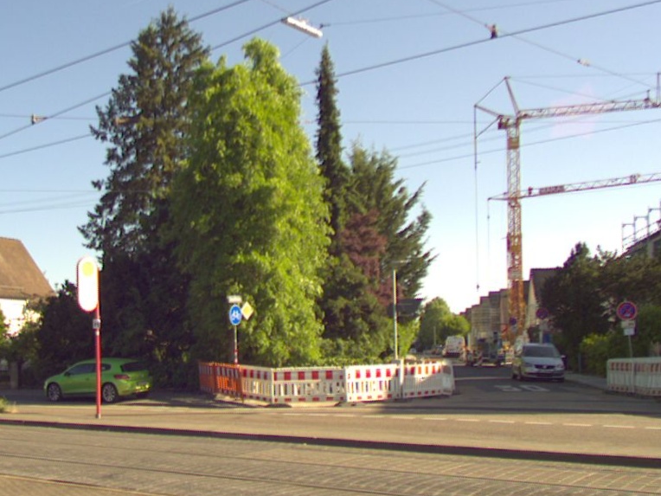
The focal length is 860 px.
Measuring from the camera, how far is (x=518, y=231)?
83.6m

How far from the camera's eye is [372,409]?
22.0 m

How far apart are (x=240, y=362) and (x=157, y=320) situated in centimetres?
520

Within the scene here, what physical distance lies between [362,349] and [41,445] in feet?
63.0

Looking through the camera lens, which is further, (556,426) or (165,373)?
(165,373)

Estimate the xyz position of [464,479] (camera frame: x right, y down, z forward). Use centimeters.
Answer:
(144, 248, 978)

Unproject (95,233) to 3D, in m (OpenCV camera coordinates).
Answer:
(-19.31, -1.37, 69.66)

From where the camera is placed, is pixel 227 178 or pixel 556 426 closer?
pixel 556 426

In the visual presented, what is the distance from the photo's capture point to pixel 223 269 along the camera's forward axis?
28.0m

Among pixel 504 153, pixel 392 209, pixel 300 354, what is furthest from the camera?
pixel 504 153

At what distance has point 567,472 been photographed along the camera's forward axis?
1063 centimetres

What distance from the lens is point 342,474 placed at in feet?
33.1

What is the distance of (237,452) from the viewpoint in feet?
40.5

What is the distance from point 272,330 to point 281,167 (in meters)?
5.33

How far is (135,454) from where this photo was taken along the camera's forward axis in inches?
469

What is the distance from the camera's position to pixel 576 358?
47314mm

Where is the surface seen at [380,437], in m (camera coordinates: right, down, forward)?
(0.75, 2.85, 13.58)

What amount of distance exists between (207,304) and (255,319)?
167cm

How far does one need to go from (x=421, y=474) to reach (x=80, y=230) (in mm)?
63241

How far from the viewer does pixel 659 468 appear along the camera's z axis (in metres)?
11.1

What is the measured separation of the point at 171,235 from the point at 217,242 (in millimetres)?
1646

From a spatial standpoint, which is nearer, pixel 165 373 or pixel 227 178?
pixel 227 178

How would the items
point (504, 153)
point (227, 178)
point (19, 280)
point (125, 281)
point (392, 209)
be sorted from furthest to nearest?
point (504, 153)
point (19, 280)
point (392, 209)
point (125, 281)
point (227, 178)
